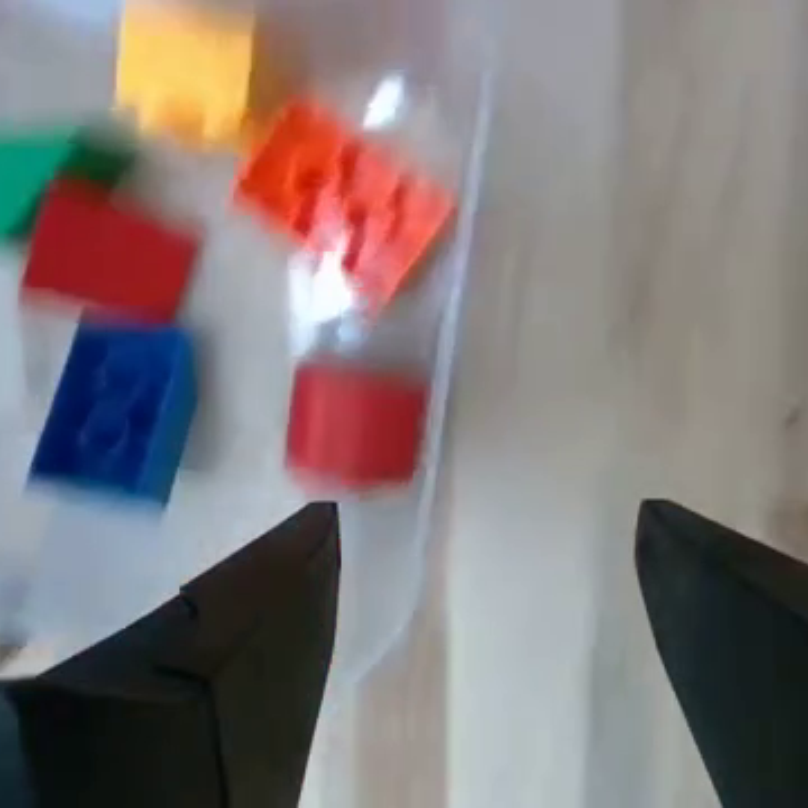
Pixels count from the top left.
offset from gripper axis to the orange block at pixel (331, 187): left: 0.033 metres; up: 0.046 metres
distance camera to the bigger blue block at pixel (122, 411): 0.197 metres
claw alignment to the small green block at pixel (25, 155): left: 0.109 metres; up: 0.053 metres
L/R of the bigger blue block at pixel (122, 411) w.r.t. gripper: left
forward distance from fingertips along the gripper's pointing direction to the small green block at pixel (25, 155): 0.095 metres
